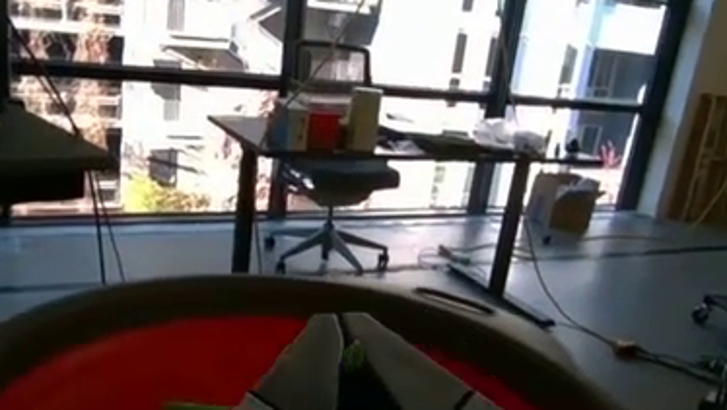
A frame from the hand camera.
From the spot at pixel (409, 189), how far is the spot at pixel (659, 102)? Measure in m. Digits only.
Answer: 2.21
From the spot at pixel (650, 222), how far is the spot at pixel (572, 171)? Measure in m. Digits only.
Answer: 0.88
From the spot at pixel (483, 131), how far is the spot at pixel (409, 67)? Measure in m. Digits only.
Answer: 1.35
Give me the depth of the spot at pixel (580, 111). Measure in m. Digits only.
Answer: 4.78
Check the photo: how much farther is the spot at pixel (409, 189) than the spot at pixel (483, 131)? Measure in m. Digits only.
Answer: 1.23
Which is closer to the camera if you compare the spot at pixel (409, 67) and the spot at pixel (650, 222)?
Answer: spot at pixel (409, 67)
